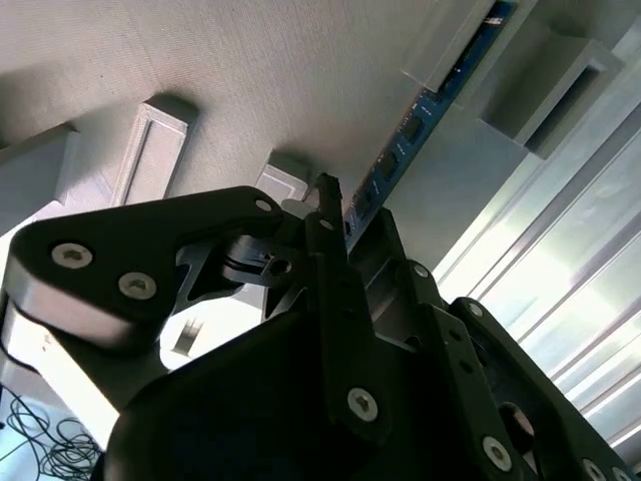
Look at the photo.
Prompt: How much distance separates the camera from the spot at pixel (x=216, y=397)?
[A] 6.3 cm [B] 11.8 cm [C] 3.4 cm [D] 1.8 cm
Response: A

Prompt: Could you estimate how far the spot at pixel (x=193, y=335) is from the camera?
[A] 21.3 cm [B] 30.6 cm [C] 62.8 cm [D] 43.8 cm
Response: A

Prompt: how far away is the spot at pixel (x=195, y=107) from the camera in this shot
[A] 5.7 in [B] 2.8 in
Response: A

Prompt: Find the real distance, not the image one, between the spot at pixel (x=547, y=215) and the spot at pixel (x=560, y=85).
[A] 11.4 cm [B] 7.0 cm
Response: B

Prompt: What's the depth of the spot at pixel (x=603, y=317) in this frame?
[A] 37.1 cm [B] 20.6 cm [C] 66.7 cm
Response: B

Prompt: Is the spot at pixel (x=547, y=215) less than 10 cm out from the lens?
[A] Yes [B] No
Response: B

